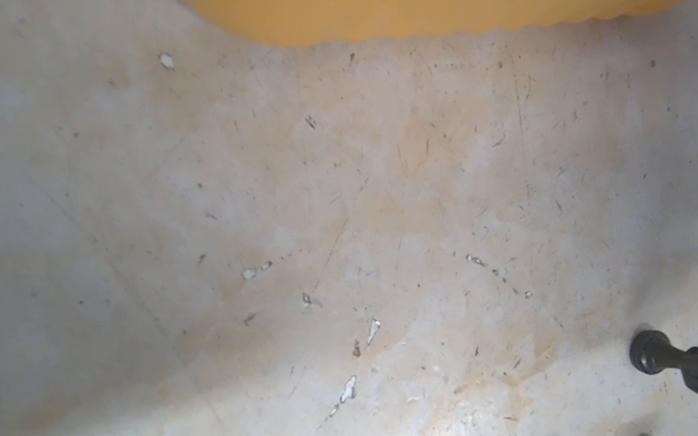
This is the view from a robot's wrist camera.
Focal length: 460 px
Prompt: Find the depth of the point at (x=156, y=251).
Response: 14.2 centimeters.

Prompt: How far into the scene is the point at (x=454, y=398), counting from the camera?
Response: 17.1 centimeters.

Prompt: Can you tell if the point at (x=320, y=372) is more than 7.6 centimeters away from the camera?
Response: Yes.

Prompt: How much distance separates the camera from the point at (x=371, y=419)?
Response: 16.0 centimeters.

